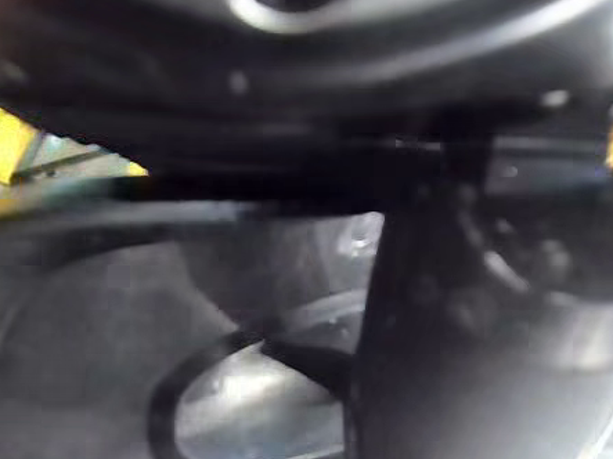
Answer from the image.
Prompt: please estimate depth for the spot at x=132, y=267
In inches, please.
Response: Its depth is about 3.1 inches.

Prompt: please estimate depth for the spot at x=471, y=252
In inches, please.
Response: Its depth is about 1.9 inches.

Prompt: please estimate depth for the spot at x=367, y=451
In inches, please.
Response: Its depth is about 2.6 inches.

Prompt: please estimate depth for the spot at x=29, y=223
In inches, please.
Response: Its depth is about 2.4 inches.

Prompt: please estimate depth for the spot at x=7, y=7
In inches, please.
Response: Its depth is about 1.7 inches.

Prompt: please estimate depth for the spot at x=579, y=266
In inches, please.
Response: Its depth is about 1.9 inches.

